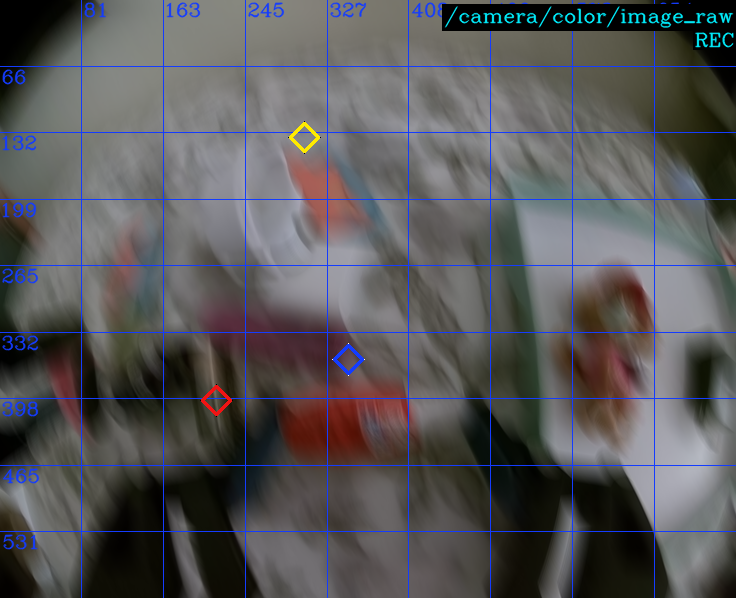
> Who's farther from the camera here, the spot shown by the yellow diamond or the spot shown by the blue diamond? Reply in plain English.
the spot shown by the yellow diamond
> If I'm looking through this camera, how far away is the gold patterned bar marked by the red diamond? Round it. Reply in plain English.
The camera is 11 centimeters from the gold patterned bar marked by the red diamond.
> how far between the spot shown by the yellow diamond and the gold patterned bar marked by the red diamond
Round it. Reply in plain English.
~19 centimeters
